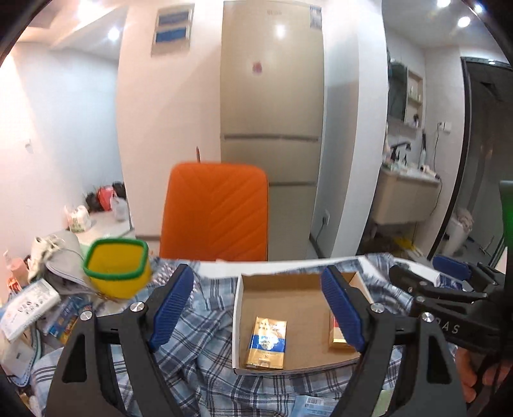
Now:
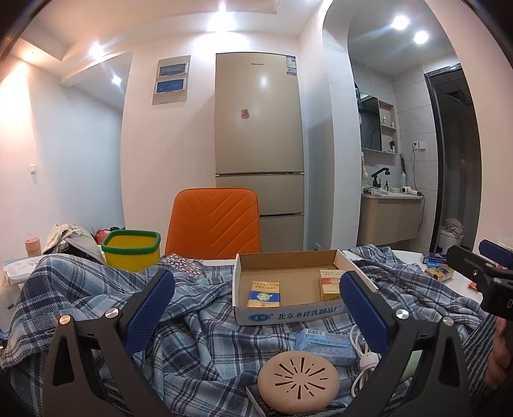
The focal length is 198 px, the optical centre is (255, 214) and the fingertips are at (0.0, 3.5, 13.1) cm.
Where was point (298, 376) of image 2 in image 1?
out of view
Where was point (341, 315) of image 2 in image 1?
[345, 368]
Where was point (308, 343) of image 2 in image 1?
[305, 414]
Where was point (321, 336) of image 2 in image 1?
[319, 406]
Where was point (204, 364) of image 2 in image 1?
out of view
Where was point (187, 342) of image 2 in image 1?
[186, 394]
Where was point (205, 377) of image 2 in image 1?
out of view
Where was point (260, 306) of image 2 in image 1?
[261, 365]
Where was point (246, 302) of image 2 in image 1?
[247, 354]
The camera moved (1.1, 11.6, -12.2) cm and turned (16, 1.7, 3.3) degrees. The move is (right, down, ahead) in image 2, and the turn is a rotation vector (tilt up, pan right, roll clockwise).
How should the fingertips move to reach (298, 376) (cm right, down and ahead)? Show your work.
Same point in image 1: out of view, so can't triangulate
Depth ≈ 14.1 cm
Right of the camera ≈ 4.2 cm
Down from the camera ≈ 15.9 cm
Offset = (right, down, depth) - fingertips = (4.2, 15.9, 14.1) - (0.0, 3.5, 13.1) = (4.2, 12.4, 1.0) cm
Would closing now pinch that exact spot? no
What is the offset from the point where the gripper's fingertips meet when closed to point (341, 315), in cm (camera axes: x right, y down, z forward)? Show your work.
Same point in image 1: (345, 368)
Lens distortion: too large to triangulate
Depth ≈ 26.2 cm
Right of the camera ≈ 13.7 cm
Down from the camera ≈ 16.1 cm
Offset = (right, down, depth) - fingertips = (13.7, 16.1, 26.2) - (0.0, 3.5, 13.1) = (13.7, 12.6, 13.1) cm
Would closing now pinch that exact spot? no
